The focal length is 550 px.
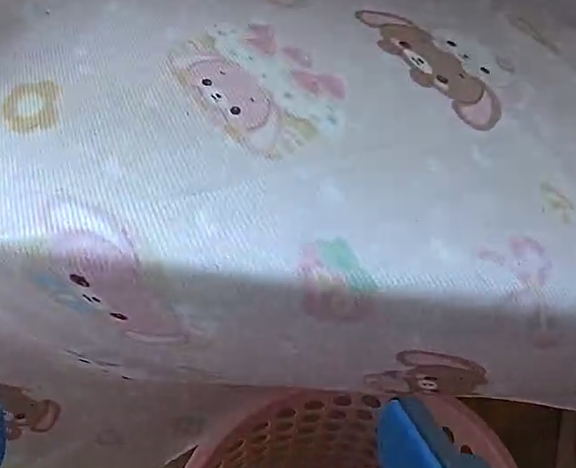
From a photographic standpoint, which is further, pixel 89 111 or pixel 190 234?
pixel 89 111

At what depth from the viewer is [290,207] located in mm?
167

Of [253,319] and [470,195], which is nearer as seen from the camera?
[253,319]

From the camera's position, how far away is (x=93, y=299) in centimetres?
15.6

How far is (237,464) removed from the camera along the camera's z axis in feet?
1.193

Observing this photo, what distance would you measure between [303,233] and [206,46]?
0.111 metres

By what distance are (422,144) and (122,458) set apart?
34.2 centimetres

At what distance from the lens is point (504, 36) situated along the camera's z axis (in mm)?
268

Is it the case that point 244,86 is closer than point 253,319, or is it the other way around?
point 253,319

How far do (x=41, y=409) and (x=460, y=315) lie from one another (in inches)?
11.10

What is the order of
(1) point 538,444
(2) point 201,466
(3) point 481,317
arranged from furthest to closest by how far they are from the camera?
(1) point 538,444 → (2) point 201,466 → (3) point 481,317

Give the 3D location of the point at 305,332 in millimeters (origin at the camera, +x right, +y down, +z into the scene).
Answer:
(5, 29, 161)

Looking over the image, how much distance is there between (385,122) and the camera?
7.95 inches

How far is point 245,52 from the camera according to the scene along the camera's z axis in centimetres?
22.5

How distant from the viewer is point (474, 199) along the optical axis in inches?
7.09

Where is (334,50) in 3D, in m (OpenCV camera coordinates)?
(0.023, -0.081, 0.234)

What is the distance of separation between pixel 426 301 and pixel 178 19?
0.174m

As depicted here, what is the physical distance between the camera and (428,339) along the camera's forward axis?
160mm

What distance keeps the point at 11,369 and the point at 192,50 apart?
0.661ft

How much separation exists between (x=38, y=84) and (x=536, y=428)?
615mm

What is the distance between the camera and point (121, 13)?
238 mm

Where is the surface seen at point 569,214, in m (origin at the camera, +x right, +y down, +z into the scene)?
(0.104, -0.007, 0.182)

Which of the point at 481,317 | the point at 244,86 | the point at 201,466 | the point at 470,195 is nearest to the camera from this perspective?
the point at 481,317
